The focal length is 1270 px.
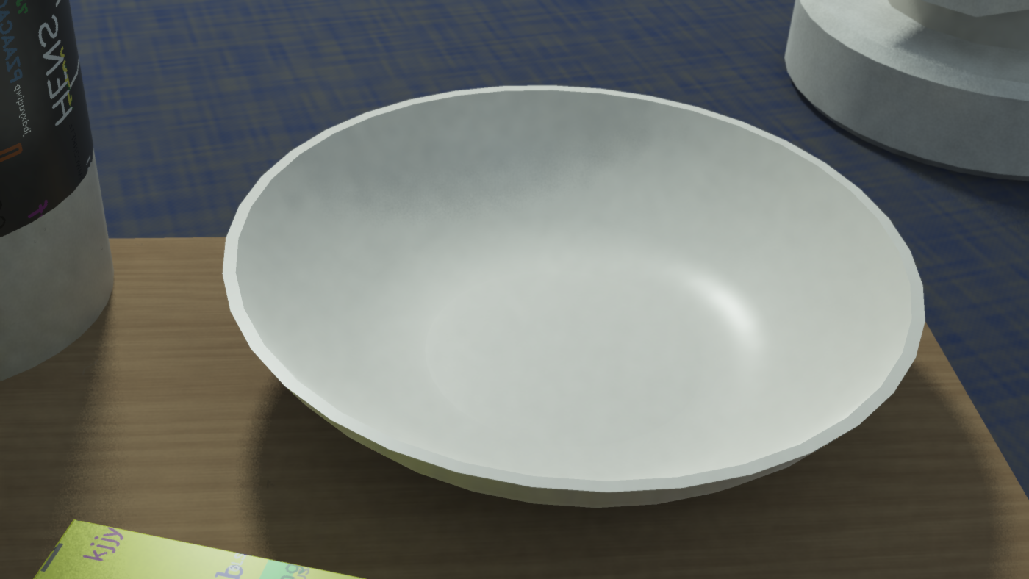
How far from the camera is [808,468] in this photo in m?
0.31

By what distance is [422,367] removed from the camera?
323mm

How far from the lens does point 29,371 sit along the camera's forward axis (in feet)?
1.05

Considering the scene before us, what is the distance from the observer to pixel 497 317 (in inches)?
13.41

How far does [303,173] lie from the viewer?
33.9 cm

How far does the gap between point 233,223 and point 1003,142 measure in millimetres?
249

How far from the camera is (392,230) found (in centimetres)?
35.5

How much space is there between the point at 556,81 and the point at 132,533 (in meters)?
0.27

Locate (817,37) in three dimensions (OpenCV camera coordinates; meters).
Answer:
(0.105, -0.088, 0.441)

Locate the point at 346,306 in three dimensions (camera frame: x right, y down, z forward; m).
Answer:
(-0.044, 0.004, 0.330)

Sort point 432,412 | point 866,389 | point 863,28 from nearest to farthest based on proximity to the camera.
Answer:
1. point 866,389
2. point 432,412
3. point 863,28

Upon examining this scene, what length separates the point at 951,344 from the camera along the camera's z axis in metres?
0.35

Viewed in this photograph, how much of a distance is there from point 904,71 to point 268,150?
0.21 meters

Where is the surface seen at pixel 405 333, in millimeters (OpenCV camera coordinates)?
(-29, 11, 333)

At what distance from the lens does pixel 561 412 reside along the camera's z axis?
31.1cm

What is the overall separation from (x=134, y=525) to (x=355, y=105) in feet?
0.66

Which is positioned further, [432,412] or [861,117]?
[861,117]

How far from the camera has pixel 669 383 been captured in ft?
1.06

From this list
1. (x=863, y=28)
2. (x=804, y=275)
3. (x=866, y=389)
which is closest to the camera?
(x=866, y=389)

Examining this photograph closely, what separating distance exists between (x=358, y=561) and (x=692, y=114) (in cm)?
16.8

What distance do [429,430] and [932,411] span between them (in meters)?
0.13

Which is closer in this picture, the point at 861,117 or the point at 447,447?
the point at 447,447

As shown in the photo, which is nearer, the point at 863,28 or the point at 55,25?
the point at 55,25
